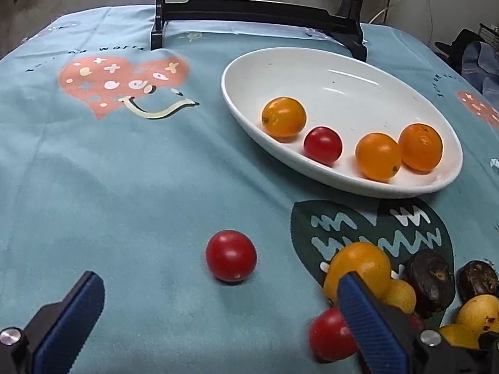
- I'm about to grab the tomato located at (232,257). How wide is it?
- 2.8 cm
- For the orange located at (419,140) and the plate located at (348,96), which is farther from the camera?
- the plate
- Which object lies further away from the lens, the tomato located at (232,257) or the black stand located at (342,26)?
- the black stand
